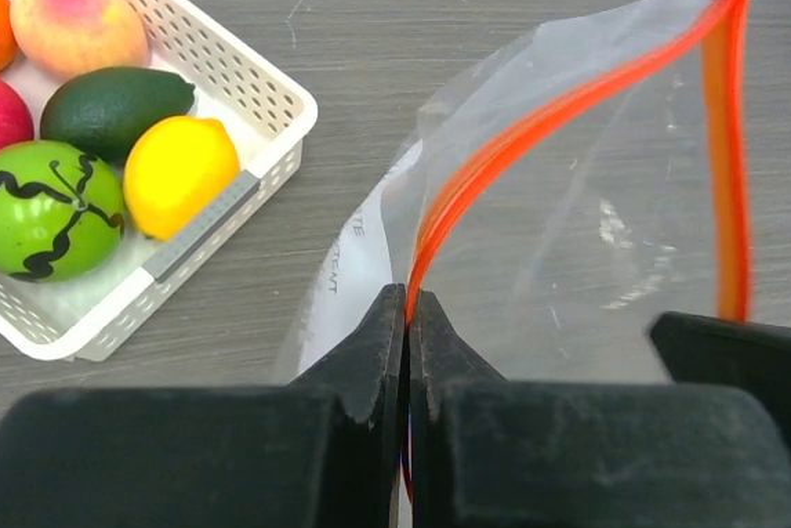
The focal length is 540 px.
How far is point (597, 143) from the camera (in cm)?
48.4
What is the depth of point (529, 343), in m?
0.41
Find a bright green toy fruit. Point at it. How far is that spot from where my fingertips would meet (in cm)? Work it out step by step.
Where the fingertips would meet: pixel (404, 301), depth ≈ 14.9 cm
Bright green toy fruit: pixel (47, 210), depth ≈ 28.4 cm
Ahead = object depth - fingertip depth = 28.4 - 14.9 = 13.5 cm
Right of the fingertips ≈ -19.1 cm
Down from the fingertips ≈ -3.2 cm
Straight-line distance = √(ahead² + right² + down²) = √(13.5² + (-19.1)² + (-3.2)²) = 23.6 cm
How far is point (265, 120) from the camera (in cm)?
38.0
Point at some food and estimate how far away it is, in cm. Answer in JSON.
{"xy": [75, 26], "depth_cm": 34.6}
